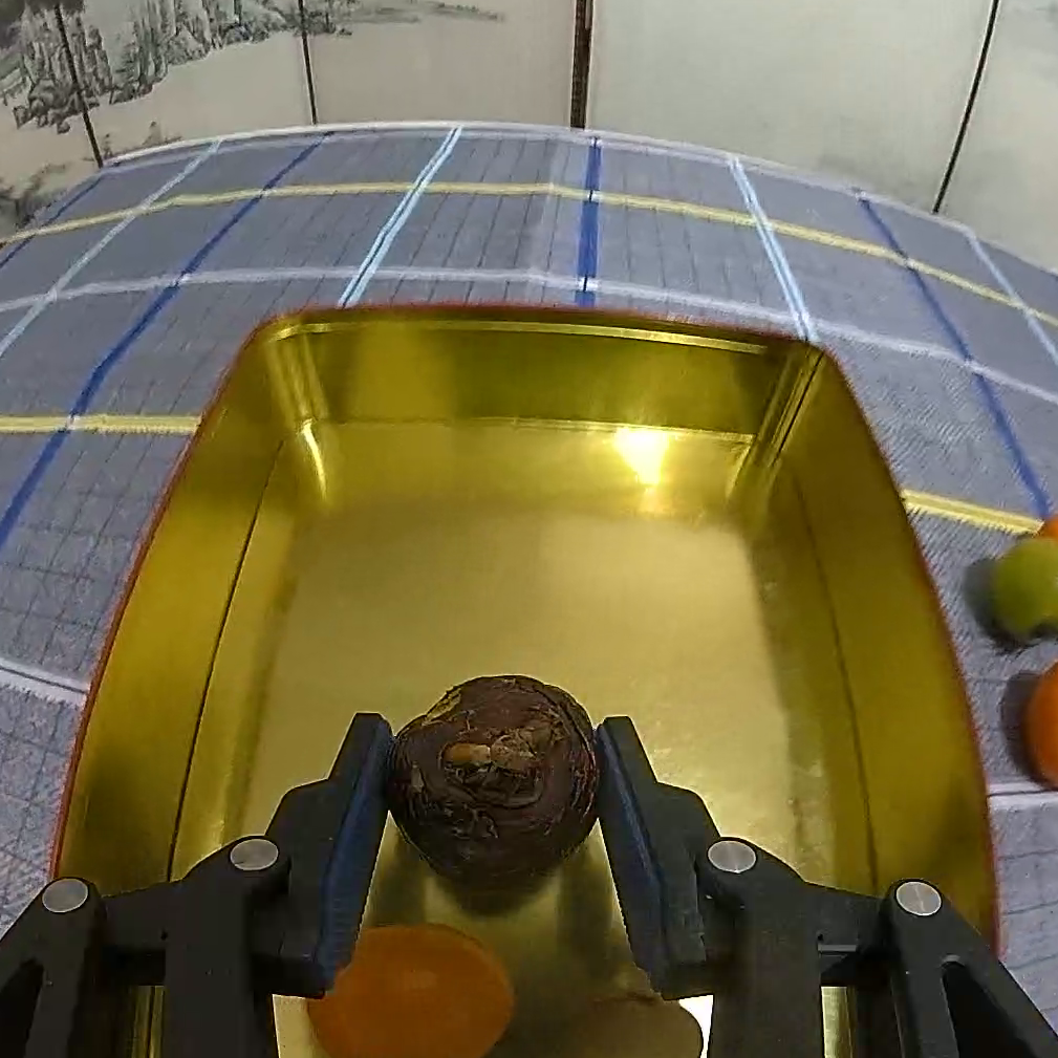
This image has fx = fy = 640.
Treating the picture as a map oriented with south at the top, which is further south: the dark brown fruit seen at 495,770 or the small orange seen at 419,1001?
the dark brown fruit

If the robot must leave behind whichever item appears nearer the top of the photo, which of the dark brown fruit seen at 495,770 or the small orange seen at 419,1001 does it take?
the small orange

